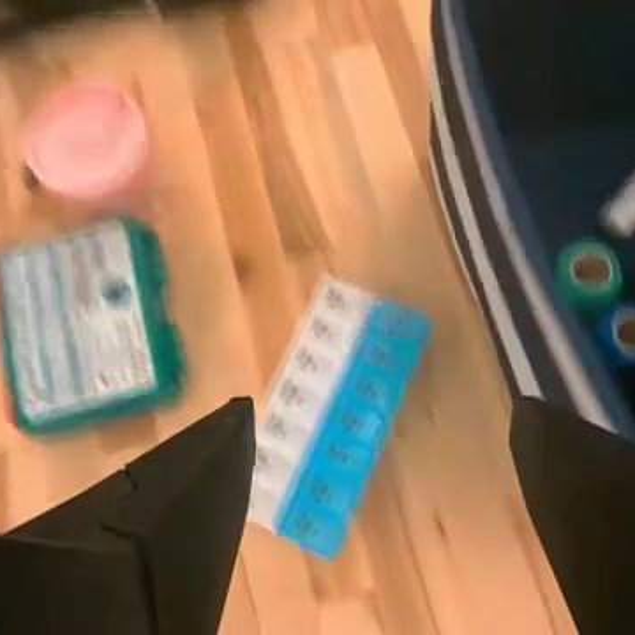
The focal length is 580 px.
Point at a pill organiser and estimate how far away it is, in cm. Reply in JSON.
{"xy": [341, 380], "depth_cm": 42.2}
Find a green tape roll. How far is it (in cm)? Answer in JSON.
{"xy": [588, 270], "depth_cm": 42.1}
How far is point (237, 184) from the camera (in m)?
0.502
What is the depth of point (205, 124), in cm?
51.8
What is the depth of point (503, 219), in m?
0.230
